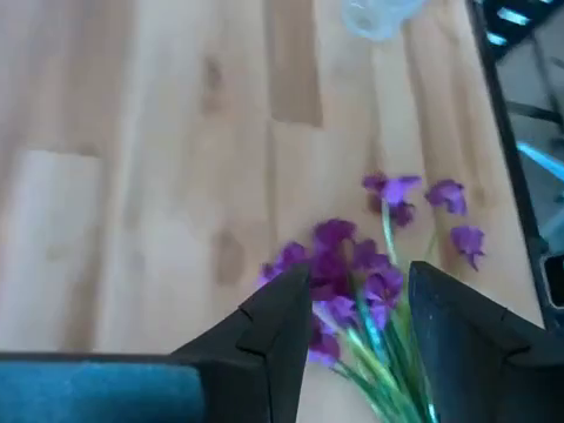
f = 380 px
**At which pixel can you see any purple blossoms, and how far away, in inches?**
<334, 235>, 10 inches

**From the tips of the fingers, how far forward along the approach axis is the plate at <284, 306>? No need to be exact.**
no plate in view

